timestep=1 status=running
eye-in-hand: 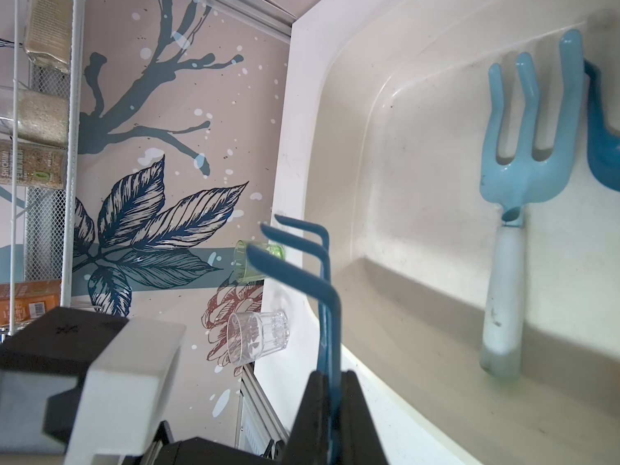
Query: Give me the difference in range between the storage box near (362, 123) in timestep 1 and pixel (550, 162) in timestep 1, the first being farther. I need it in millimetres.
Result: around 151 mm
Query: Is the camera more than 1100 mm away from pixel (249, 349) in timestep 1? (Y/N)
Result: N
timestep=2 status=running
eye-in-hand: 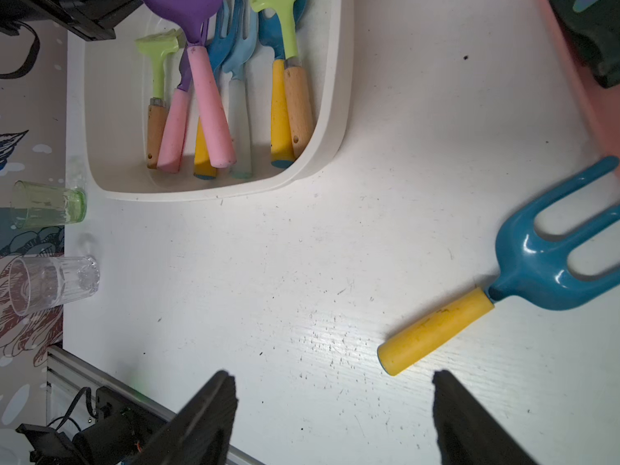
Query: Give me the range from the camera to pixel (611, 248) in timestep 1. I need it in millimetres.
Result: around 158 mm
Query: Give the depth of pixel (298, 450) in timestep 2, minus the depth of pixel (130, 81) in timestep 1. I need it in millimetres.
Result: -191 mm
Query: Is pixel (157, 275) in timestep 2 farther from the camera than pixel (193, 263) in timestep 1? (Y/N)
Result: N
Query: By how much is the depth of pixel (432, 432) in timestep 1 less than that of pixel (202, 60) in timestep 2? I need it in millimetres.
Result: 102 mm
